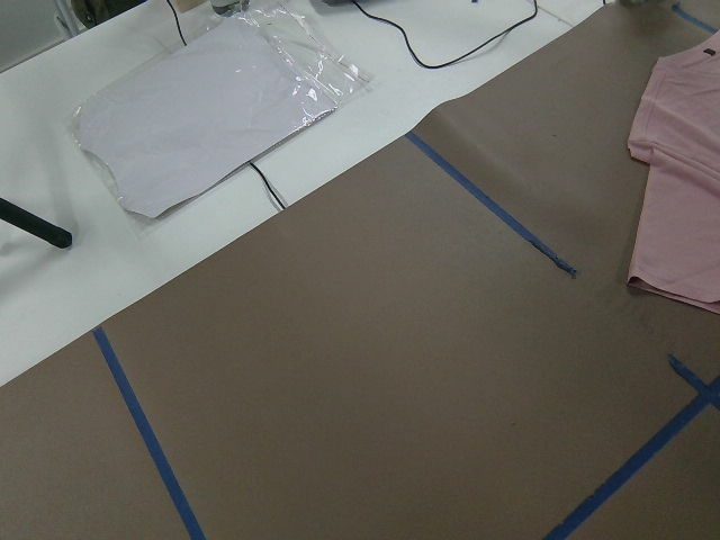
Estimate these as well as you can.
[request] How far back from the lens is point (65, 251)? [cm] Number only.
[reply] 71.4
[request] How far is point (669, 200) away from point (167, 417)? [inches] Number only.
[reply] 21.1
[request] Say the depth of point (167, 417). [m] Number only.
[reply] 0.473
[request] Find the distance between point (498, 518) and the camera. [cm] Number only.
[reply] 40.4
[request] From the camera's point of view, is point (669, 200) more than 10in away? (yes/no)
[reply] Yes
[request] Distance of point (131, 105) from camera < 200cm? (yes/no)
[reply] Yes
